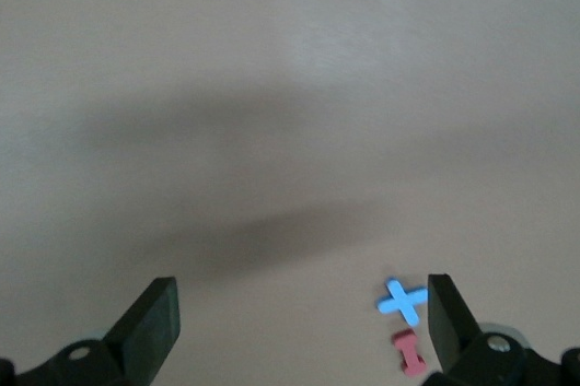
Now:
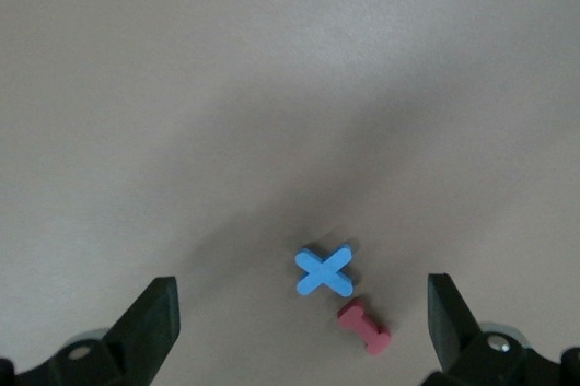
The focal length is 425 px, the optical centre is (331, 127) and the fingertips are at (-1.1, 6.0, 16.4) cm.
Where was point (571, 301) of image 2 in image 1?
out of view
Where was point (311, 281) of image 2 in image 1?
[391, 304]
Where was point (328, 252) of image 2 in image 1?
[412, 288]
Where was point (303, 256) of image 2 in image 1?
[396, 284]
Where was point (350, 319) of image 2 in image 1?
[405, 344]
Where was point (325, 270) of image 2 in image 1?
[406, 300]
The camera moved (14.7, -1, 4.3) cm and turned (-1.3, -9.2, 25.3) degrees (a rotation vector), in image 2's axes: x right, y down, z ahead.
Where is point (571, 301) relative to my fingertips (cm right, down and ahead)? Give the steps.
Same point in image 1: out of view, so can't triangulate
Depth by eye: about 25.0 cm
Right of the camera: about 14.3 cm
Down from the camera: about 10.4 cm
Offset = (right, down, depth) - fingertips = (14.3, 10.4, 25.0) - (-1.1, 6.0, 16.4) = (15.4, 4.4, 8.6) cm
Between the fingers? no
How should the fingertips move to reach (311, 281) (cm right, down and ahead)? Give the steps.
Same point in image 1: (391, 304)
Lens distortion: small
Without the rotation = (391, 304) rotated by (1.3, 9.2, -25.3) degrees = (532, 242)
Shift in x = 532 - 311 = 221 px
Pixels from centre = 532 - 331 = 201 px
Depth = (focal length * move right - pixels from centre * move ahead) / shift = (425 * 14.7 - 201 * 4.3) / 221 = (6247.5 - 864.3) / 221 = 5383.2 / 221 = 24.4 cm
Right of the camera = (x - centre x) * depth / focal length = (311 - 331) * 24.4 / 425 = -1.1 cm
Down from the camera = (y - centre y) * depth / focal length = (281 - 127) * 24.4 / 425 = 8.8 cm
Offset = (right, down, depth) - fingertips = (-1.1, 8.8, 24.4) - (-1.1, 6.0, 16.4) = (0.0, 2.8, 8.0) cm
Between the fingers? no
